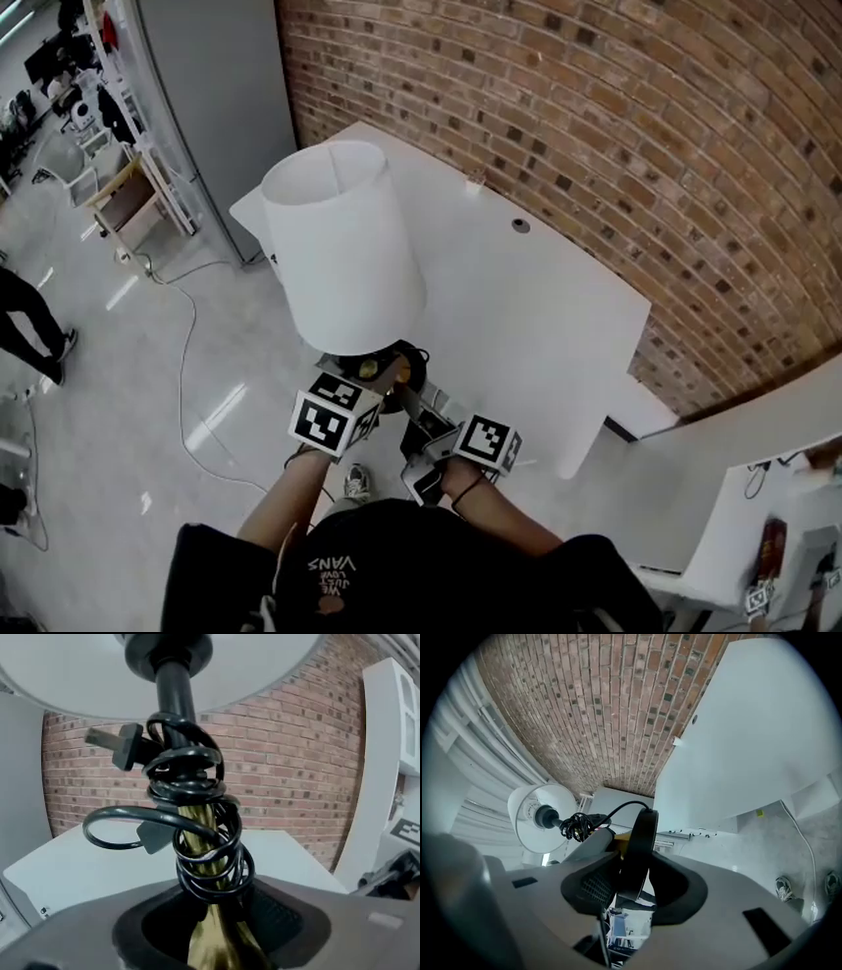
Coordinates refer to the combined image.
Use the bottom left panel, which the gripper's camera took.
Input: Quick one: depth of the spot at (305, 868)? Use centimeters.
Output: 48.4 cm.
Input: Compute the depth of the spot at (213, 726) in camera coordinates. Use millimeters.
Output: 701 mm.
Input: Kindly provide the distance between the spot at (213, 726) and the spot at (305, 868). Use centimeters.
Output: 76.5 cm.
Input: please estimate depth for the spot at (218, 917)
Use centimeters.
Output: 8.8 cm.
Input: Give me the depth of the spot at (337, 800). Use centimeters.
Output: 79.2 cm.
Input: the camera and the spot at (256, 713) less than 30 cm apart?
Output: No.
